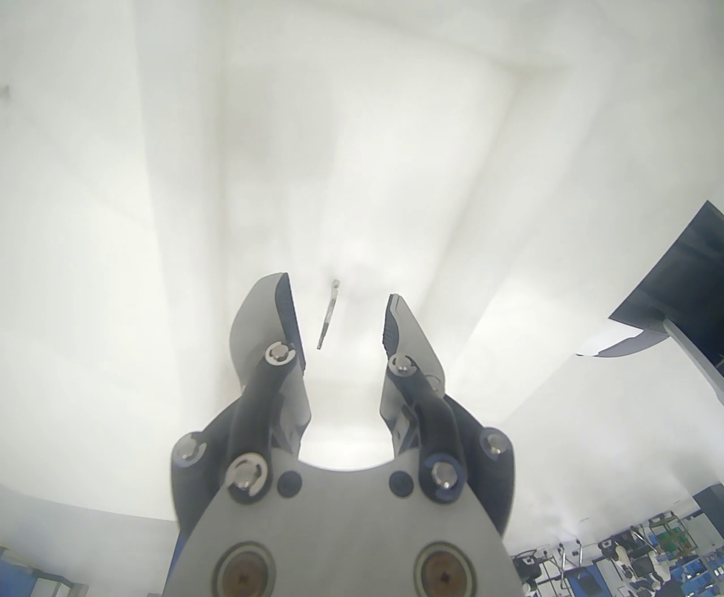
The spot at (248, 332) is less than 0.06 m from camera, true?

No.

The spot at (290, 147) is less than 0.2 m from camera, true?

Yes.

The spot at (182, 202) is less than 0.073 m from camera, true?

No.

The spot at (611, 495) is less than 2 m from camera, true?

No.

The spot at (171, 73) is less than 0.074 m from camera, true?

No.

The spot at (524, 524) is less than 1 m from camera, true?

No.

